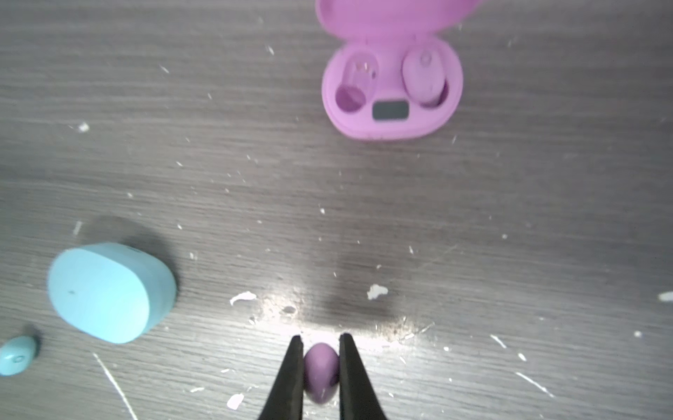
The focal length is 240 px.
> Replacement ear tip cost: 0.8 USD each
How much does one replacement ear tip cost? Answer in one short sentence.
One replacement ear tip costs 0.8 USD.
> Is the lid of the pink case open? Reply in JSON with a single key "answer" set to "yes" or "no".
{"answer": "yes"}
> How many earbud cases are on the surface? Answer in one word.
Two
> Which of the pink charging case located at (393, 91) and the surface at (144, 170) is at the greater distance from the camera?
surface at (144, 170)
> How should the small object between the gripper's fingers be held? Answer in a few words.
Gently, without squeezing hard.
